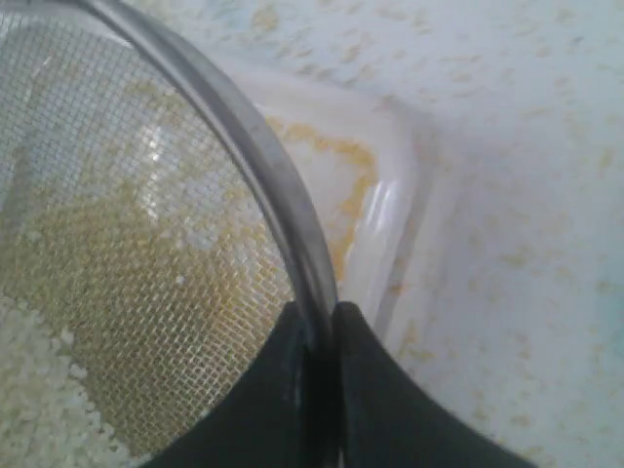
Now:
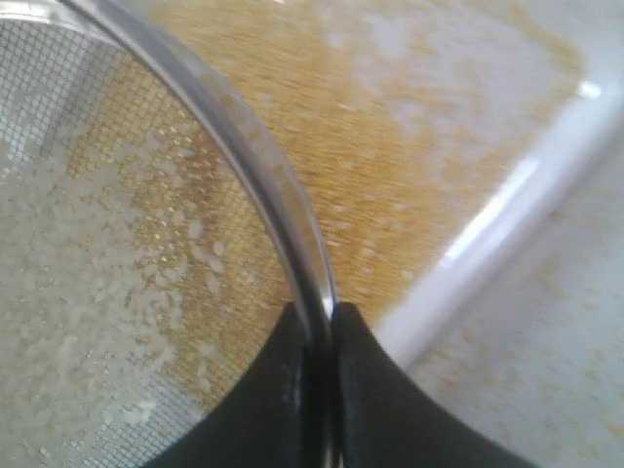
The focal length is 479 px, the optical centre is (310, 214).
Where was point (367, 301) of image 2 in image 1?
hidden
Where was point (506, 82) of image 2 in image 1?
[316, 185]
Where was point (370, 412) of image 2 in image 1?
on the gripper
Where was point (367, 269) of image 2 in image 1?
hidden
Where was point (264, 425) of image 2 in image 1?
on the gripper
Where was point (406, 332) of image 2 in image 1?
hidden
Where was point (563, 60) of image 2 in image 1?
[352, 151]
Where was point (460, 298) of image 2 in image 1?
hidden
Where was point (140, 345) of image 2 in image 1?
out of view
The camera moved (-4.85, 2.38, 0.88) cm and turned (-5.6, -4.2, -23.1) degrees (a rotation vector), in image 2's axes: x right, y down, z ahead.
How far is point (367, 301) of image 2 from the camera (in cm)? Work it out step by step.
Match in image 1: hidden, so can't triangulate
Depth by eye ≈ 19.7 cm
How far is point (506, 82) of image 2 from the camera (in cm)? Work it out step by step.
Match in image 1: (316, 185)
Lens distortion: small
Without the rotation = (316, 185) rotated by (5.6, 4.2, 23.1) degrees = (371, 150)
Parallax in x = 371 - 506 = -135 px
Pixels from centre = 371 - 310 = 61 px
Depth = (focal length × move right - pixels from centre × move ahead) / parallax = (479 × (-4.85) - 61 × 0.88) / (-135) = (-2323.15 - 53.68) / (-135) = -2376.83 / (-135) = 17.6 cm
